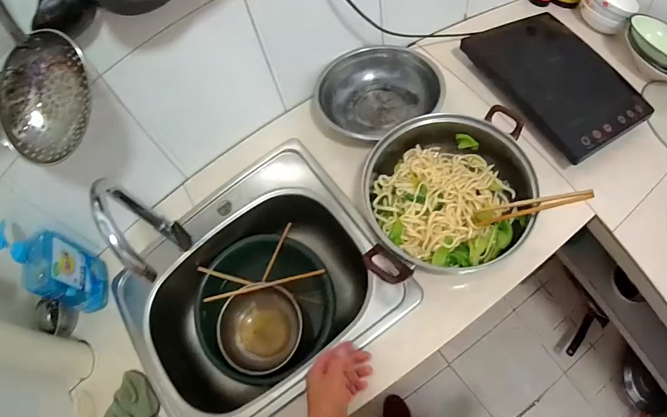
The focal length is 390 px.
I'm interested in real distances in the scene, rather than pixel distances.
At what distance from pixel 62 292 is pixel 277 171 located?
1.562 ft

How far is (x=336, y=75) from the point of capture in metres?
0.731

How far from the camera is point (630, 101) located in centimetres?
61.3

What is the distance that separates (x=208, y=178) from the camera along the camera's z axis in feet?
2.472

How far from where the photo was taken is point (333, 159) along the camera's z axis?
0.718 meters

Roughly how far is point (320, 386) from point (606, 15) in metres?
1.018

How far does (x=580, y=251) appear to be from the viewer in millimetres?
914

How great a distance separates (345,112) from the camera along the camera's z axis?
0.765 m

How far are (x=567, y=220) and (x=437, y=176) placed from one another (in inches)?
10.08

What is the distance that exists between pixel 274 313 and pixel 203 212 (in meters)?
0.235

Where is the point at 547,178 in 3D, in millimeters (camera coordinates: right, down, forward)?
(399, -65, 653)

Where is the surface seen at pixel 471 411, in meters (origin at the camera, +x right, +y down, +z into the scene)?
(0.434, 0.668, 1.091)

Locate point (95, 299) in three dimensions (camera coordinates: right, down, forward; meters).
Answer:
(-0.480, 0.160, 0.649)

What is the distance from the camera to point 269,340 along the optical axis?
2.267 feet

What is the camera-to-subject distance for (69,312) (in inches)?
24.60

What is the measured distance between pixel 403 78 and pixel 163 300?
2.021 ft

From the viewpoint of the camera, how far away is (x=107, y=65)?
0.500m
